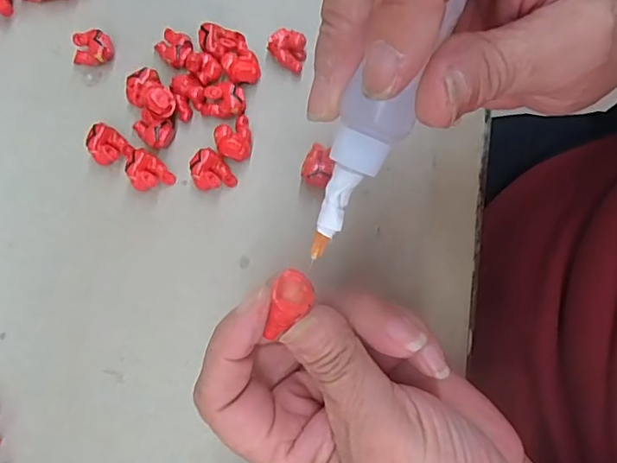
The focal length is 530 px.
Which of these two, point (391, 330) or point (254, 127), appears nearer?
point (391, 330)

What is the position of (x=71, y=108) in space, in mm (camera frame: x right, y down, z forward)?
(-130, -68, 289)

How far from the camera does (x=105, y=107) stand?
0.29 meters

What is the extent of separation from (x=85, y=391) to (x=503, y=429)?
0.19 metres

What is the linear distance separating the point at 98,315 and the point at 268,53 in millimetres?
163

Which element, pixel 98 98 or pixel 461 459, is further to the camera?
pixel 98 98

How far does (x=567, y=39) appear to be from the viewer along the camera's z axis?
0.14 meters

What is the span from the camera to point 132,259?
0.26 meters

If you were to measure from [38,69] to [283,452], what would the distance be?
0.810ft

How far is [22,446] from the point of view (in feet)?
0.81

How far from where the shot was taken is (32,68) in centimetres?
29.5

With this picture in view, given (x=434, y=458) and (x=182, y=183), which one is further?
(x=182, y=183)

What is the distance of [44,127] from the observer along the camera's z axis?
289 millimetres

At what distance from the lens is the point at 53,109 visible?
29.0cm

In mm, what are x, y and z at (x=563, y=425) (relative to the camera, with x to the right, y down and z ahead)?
(124, 94, 256)

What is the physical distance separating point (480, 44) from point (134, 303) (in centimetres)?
19.5

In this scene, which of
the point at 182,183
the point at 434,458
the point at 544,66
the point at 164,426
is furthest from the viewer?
the point at 182,183

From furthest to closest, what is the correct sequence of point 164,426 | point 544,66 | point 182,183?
1. point 182,183
2. point 164,426
3. point 544,66

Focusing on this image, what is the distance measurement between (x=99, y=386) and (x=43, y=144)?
134 millimetres

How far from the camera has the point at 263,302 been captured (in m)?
0.17

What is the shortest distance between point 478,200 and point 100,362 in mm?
209

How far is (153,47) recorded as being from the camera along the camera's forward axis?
0.942ft

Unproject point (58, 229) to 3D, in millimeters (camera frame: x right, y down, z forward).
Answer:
(-129, -1, 271)
